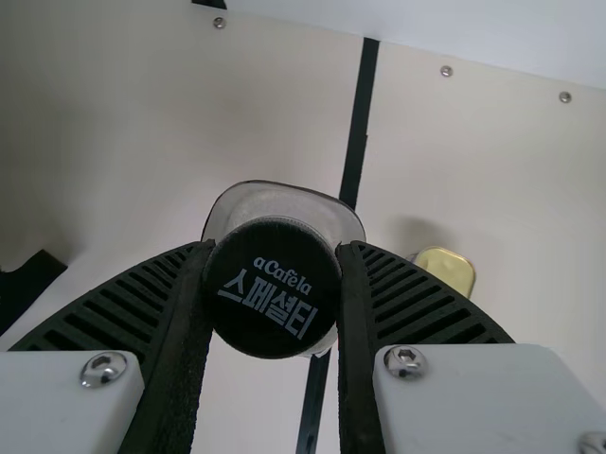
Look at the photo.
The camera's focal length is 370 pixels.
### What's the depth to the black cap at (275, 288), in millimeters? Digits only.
99

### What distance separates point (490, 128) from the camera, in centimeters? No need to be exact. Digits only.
41

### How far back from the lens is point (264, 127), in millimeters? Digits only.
388

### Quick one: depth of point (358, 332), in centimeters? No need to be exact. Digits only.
8

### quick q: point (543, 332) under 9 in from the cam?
Nope.

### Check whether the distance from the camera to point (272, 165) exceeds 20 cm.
Yep.

